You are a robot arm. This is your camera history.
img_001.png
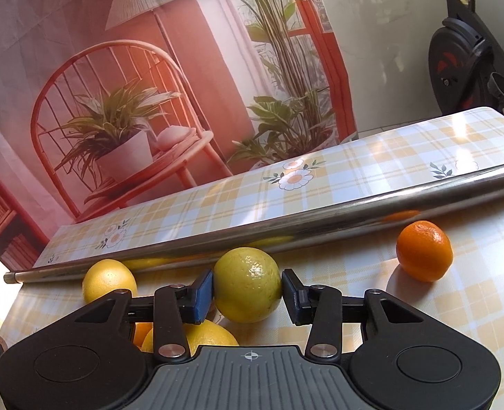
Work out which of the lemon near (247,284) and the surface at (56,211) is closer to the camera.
lemon near (247,284)
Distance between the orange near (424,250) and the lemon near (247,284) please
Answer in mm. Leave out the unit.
106
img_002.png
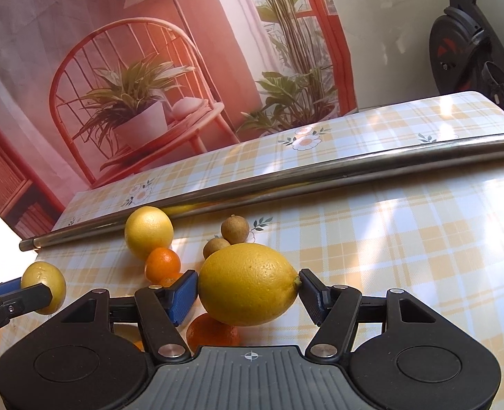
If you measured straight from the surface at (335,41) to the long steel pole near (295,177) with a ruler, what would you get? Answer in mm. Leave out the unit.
721
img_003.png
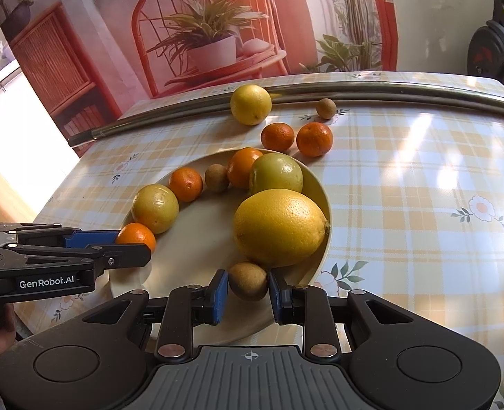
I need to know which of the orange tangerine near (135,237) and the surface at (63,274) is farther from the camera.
orange tangerine near (135,237)
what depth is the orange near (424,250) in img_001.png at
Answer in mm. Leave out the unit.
127
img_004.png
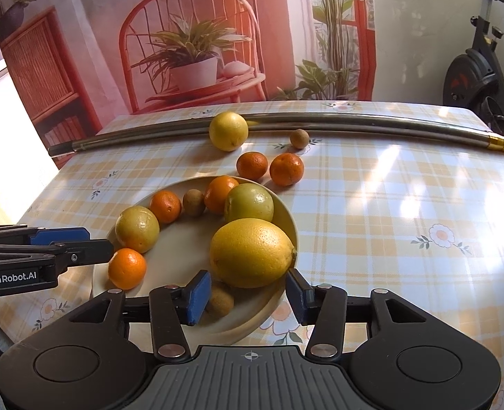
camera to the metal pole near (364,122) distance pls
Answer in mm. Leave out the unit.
341
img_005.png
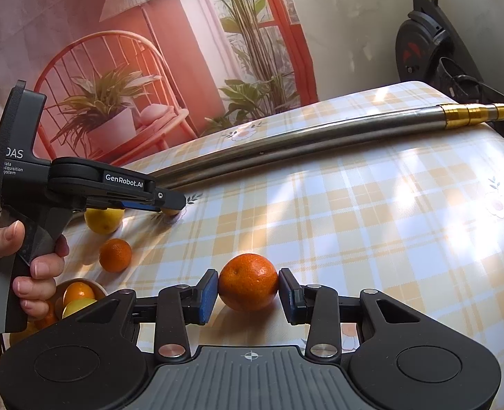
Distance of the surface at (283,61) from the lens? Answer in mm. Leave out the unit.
782
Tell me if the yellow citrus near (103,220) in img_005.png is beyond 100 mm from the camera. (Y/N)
Y
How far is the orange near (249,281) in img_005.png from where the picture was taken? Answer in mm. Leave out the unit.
125
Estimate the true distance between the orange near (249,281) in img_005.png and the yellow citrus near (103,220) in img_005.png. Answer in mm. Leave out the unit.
233
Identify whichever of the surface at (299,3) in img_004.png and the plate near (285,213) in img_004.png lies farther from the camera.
surface at (299,3) in img_004.png
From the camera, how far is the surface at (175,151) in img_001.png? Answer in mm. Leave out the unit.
617
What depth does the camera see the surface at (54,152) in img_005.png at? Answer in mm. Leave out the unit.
556
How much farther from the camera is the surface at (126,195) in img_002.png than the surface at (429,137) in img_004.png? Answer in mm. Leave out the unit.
102
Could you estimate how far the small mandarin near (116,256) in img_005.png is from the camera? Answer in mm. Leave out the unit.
229
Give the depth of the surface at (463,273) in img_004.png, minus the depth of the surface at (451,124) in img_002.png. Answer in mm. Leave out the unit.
-78
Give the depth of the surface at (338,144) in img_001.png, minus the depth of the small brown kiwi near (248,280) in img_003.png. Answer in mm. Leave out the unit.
715
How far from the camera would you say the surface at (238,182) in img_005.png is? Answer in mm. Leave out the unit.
284
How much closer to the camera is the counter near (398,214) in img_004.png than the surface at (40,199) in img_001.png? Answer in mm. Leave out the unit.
253
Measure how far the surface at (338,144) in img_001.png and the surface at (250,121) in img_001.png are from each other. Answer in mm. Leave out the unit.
340
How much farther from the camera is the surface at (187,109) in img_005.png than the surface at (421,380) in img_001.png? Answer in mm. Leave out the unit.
686
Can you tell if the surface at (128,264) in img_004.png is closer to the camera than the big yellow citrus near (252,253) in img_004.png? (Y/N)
N
